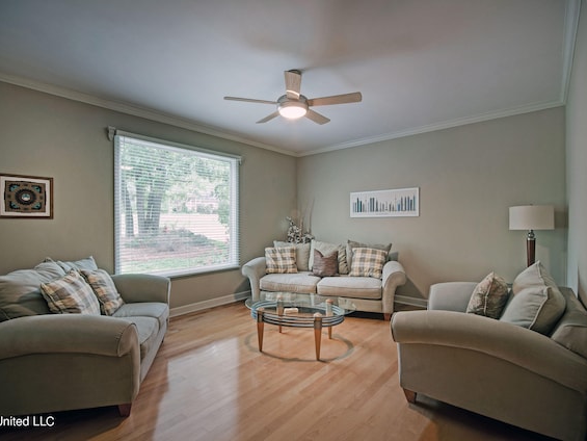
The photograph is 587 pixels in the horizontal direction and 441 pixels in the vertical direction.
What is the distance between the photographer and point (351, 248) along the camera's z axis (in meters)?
4.71

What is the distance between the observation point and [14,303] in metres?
2.05

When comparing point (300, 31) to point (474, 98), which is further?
point (474, 98)

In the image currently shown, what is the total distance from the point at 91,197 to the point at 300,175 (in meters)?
3.54

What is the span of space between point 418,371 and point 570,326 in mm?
881

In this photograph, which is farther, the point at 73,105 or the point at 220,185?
the point at 220,185

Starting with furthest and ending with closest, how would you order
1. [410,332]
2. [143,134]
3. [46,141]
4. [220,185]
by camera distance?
[220,185] > [143,134] > [46,141] > [410,332]

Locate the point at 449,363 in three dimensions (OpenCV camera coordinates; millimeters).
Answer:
(963, 882, 1900)

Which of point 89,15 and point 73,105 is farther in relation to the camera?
point 73,105

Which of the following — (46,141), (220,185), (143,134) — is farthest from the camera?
(220,185)

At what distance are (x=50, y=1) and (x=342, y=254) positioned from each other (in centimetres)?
402

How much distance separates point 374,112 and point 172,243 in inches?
124

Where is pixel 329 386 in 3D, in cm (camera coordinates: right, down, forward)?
(28, 126, 235)

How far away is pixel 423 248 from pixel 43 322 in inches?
170

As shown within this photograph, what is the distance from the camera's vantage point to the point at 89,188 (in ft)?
11.3

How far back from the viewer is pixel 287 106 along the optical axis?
286 cm

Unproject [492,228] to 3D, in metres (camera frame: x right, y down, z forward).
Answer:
(2.58, 0.10, 3.96)

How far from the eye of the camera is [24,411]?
1.86 m

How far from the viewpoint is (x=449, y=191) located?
4.31 m

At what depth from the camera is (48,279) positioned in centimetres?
240

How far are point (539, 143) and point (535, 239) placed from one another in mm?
1151

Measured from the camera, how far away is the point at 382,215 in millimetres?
4920

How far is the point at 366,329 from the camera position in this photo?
360 cm
